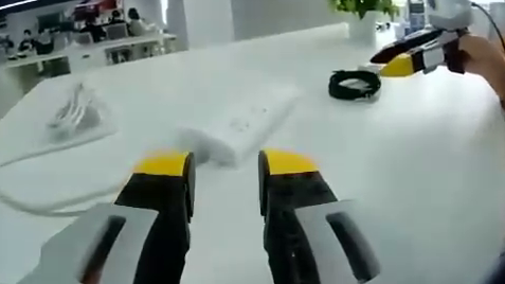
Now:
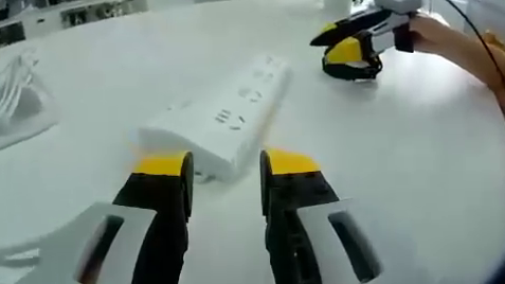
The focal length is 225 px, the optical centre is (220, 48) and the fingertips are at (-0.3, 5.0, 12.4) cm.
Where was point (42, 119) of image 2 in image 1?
[103, 128]
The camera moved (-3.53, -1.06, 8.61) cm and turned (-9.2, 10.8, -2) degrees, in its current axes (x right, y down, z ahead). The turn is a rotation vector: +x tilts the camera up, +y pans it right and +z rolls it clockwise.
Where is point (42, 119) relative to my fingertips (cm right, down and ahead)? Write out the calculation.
In image 1: (103, 128)
Lens distortion: too large to triangulate
Depth by eye ≈ 17.7 cm
Right of the camera ≈ -19.3 cm
Down from the camera ≈ 7.7 cm
From the fingertips = (right, down, depth) - fingertips = (-19.3, 7.7, 17.7) - (-0.3, 5.0, 12.4) = (-19.0, 2.7, 5.3) cm
Between the fingers? no
